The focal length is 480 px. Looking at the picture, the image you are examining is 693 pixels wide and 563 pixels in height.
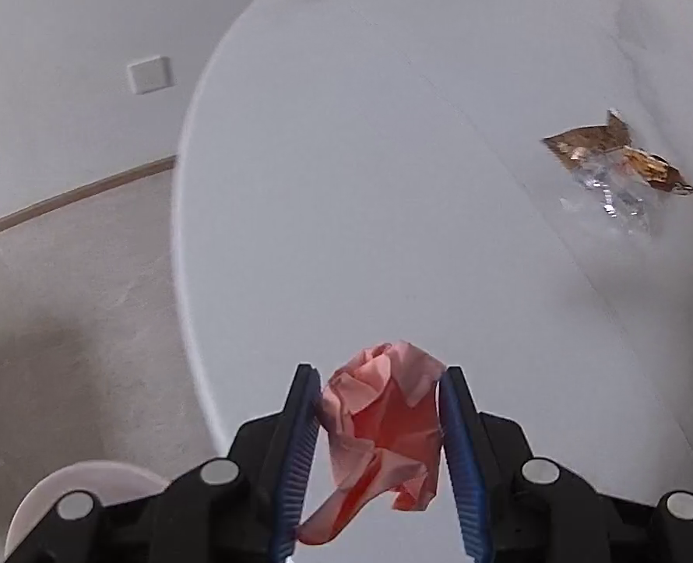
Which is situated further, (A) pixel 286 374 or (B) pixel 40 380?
(B) pixel 40 380

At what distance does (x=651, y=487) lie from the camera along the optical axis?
0.218m

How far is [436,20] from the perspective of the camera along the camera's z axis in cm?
44.0

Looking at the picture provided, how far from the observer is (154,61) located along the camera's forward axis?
39.01 inches

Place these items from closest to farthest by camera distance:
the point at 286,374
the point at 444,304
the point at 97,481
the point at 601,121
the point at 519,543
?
the point at 519,543 < the point at 286,374 < the point at 444,304 < the point at 601,121 < the point at 97,481

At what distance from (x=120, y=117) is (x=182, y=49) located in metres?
0.243

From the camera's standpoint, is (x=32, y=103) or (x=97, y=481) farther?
(x=32, y=103)

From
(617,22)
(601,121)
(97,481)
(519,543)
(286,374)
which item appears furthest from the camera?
(617,22)

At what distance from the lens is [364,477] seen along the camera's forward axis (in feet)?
0.321

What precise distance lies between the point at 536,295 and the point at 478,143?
0.435 ft

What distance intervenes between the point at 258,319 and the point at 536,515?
0.206m

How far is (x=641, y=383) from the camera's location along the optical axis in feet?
0.825

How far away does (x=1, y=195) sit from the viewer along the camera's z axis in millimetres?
1071

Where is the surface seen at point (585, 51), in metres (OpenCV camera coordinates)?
(0.267, -0.262, 0.449)

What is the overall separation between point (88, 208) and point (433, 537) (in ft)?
4.272

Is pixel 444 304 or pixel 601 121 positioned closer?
pixel 444 304

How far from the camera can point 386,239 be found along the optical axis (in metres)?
0.290

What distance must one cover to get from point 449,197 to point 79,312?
104.1 centimetres

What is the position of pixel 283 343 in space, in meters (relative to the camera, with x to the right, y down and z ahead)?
(-0.033, 0.033, 0.251)

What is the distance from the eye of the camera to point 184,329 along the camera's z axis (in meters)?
0.252

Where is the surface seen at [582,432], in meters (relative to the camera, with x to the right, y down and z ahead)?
(0.130, 0.085, 0.235)

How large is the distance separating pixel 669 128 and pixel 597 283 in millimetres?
252

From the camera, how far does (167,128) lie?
1.183 m
